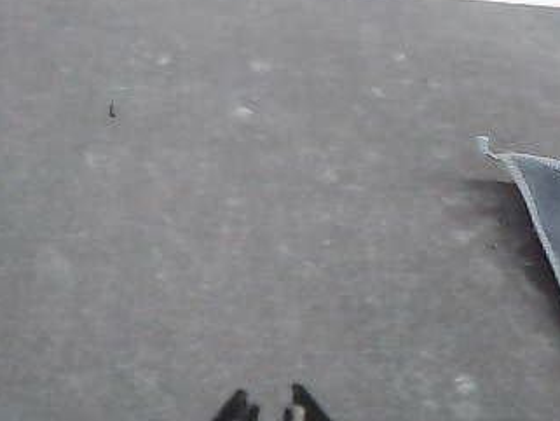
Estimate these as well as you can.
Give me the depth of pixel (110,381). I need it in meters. 0.277
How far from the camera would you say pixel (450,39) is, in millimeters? 649
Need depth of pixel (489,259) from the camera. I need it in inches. 14.9
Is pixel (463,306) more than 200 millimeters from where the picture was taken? yes
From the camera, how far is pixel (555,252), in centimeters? 39.1
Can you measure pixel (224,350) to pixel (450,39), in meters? 0.430
